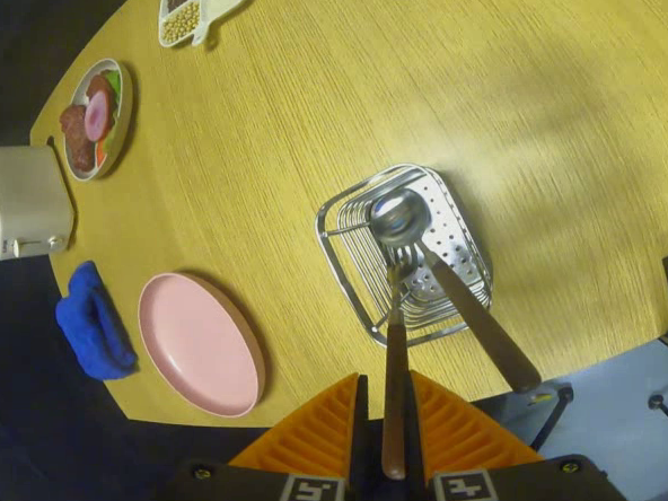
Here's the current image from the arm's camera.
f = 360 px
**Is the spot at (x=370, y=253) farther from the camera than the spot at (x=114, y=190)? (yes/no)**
No

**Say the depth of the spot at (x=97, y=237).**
514 millimeters

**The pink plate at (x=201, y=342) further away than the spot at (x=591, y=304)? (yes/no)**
Yes

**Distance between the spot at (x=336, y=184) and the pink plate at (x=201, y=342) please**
281 millimeters

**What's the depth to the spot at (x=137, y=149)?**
435 millimeters

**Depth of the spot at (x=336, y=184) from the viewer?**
307 millimeters

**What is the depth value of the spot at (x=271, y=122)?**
330 millimeters

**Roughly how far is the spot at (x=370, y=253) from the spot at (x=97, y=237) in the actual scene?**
487 millimeters

